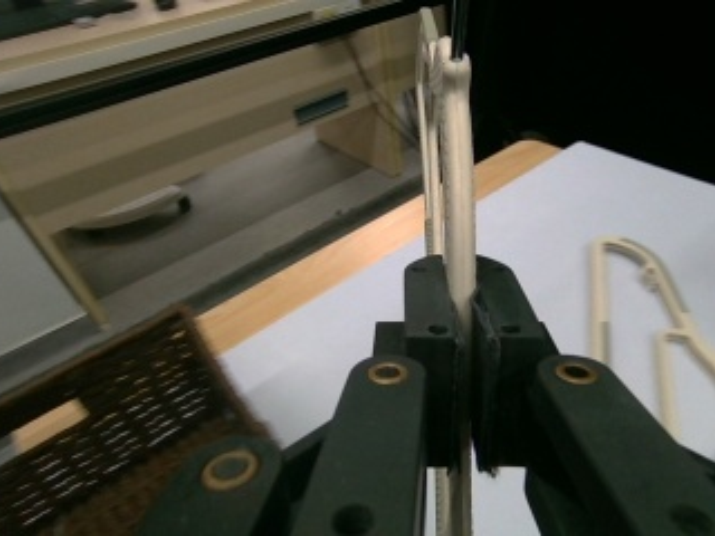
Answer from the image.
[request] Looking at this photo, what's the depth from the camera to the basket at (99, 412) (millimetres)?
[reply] 379
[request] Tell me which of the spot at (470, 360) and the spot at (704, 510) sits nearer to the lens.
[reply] spot at (704, 510)
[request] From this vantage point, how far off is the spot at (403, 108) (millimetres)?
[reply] 1810
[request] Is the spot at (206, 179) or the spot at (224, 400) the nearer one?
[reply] spot at (224, 400)
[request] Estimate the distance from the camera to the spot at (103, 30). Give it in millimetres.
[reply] 1263
